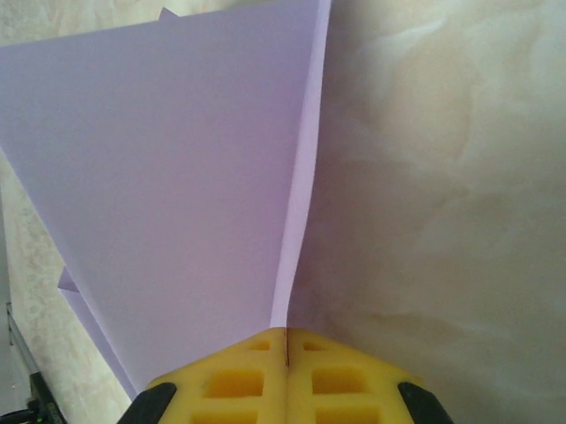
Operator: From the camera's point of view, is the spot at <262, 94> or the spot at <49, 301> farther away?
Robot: The spot at <49, 301>.
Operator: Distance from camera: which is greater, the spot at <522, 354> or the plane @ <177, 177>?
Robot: The plane @ <177, 177>.
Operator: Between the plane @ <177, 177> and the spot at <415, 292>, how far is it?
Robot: About 7.3 cm.
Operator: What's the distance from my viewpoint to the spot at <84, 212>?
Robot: About 10.9 cm.
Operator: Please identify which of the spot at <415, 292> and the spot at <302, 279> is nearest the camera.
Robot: The spot at <415, 292>.
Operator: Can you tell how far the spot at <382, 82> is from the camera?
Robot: About 8.1 cm.
